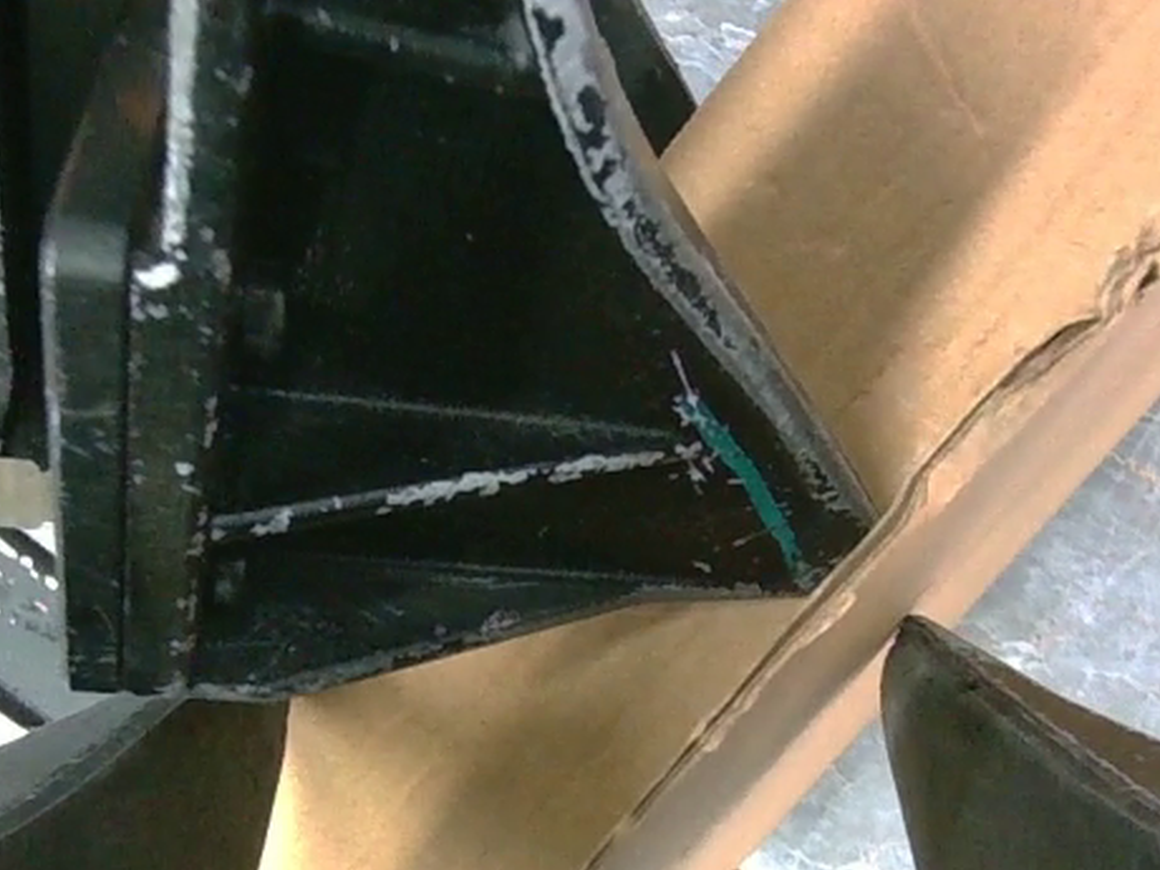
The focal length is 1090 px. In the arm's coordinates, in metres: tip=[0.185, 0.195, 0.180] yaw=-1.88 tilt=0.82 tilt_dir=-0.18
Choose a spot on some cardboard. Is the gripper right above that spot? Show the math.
Cardboard: pixel (1057, 102)
Spot straight below the gripper: (671, 527)
Offset right in the picture: about 0.057 m
Offset up in the picture: about 0.067 m
Picture right, in the arm's axes = (cos(yaw), sin(yaw)) = (cos(-1.88), sin(-1.88)) = (-0.304, -0.953)
Picture up, in the arm's axes = (-sin(yaw), cos(yaw)) = (0.953, -0.304)
Move = offset right * picture right + offset up * picture up = 0.057 * (-0.304, -0.953) + 0.067 * (0.953, -0.304) = (0.047, -0.075) m
Goal = tip + move = (0.185, 0.195) + (0.047, -0.075) = (0.232, 0.120) m
Distance to move = sqrt(0.047^2 + (-0.075)^2) = 0.089 m
Lined up (within 0.02 m)? 0.089 >= 0.02, so no
